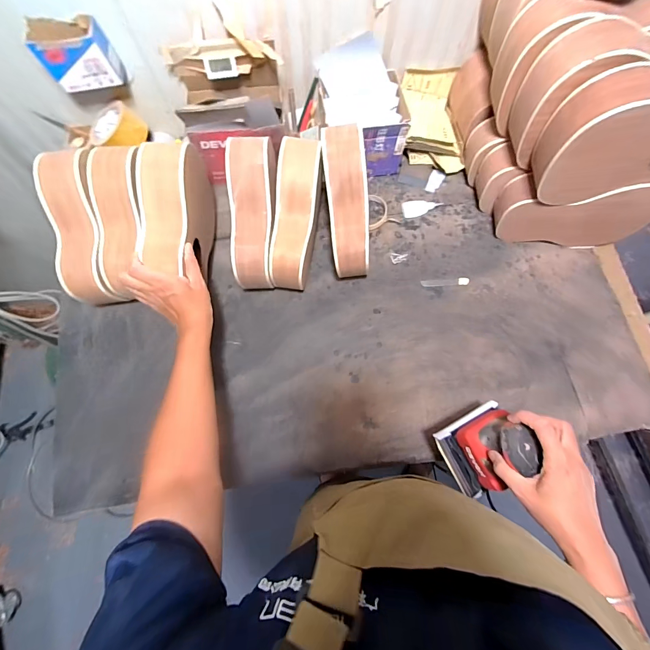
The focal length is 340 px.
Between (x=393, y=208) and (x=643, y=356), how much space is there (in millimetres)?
600

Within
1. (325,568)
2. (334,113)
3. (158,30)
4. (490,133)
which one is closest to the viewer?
(325,568)

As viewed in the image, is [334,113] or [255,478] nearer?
[255,478]

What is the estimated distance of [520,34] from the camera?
50.2cm

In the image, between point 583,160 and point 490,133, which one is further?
point 490,133

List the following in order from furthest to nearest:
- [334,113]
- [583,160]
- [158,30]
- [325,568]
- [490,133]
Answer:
[334,113]
[490,133]
[158,30]
[583,160]
[325,568]

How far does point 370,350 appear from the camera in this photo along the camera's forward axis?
27.50 inches

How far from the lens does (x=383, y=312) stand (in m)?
0.724

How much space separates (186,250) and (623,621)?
2.039ft

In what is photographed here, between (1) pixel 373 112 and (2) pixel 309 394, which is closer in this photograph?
(2) pixel 309 394

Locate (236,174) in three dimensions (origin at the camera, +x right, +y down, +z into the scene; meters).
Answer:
(-0.150, -0.254, 0.571)

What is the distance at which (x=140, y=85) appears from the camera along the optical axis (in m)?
0.676

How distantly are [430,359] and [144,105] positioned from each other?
80.4 cm

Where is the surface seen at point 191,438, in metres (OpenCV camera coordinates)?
(-0.168, 0.143, 0.425)

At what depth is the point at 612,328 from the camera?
701 mm

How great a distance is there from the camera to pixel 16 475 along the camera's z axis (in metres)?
1.368

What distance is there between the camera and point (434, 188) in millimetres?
794

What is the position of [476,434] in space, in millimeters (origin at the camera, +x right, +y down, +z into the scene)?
(219, 159, 491)

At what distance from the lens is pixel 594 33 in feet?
1.459

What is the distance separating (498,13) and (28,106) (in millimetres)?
914

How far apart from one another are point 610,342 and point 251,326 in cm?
74.1

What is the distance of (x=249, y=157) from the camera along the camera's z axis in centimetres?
57.0

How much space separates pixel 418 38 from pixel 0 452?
77.30 inches
